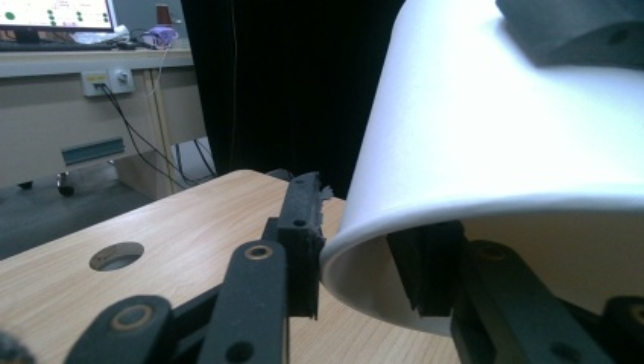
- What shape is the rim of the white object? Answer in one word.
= Round
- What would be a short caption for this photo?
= Black gripper holding a white cup
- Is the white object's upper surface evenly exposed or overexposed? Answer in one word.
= Overexposed
- Which is closer: the point at [539, 41], the table at [116, 255]?
= point at [539, 41]
- What's the extra depth of the point at [132, 249] beyond the spot at [486, 152] (centimetres)? Roughly is fine.
= 30
- Find the distance between the point at [5, 223] and the camera. Report lengths in centimetres. Roughly is fine.
= 144
